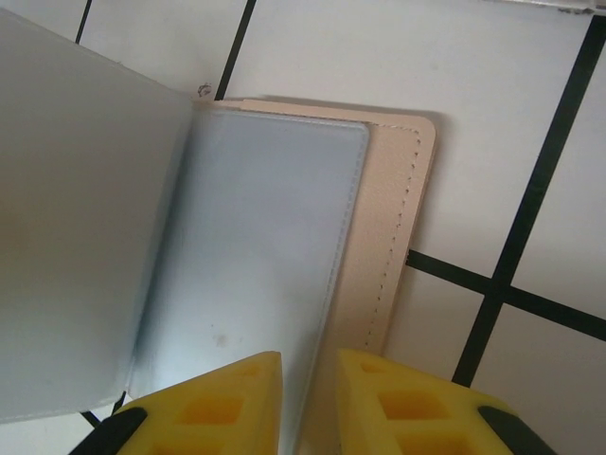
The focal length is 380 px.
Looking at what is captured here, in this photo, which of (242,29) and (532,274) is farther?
(242,29)

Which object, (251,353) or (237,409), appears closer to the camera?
(237,409)

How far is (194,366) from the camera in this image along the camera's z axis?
115 mm

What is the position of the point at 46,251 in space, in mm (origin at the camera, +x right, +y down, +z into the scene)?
(-64, 5, 93)

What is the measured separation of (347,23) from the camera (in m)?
0.107

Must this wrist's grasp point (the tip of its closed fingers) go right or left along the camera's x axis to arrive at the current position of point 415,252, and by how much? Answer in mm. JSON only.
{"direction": "right", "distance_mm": 25}

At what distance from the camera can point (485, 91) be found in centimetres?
8.8

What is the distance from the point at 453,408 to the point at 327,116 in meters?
0.078

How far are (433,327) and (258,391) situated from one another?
0.143 ft

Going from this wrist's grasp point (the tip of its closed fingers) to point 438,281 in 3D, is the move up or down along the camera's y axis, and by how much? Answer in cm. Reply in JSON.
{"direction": "up", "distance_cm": 2.3}

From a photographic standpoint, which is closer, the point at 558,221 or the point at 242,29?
the point at 558,221

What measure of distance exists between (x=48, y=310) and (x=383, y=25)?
118 millimetres

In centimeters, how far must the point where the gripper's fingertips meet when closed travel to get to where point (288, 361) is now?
0.9

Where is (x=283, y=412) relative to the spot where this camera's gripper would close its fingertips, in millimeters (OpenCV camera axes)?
(-7, 14, 6)

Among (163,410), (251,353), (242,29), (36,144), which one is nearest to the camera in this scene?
(163,410)

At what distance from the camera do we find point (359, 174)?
9.6 centimetres

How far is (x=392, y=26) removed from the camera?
0.329ft

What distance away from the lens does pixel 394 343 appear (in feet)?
0.300

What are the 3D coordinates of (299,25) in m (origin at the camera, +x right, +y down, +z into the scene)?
(-0.001, -0.064, 0.115)

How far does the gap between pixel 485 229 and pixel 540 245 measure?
1.1cm

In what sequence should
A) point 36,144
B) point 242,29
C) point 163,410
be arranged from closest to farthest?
point 163,410
point 36,144
point 242,29

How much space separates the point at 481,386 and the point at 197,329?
0.262 feet

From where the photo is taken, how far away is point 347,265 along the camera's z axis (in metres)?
0.095

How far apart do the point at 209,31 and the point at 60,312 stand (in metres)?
0.104

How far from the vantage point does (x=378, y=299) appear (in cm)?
9.1

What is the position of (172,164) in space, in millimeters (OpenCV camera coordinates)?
(-42, -22, 120)

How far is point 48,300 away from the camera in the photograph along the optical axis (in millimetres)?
97
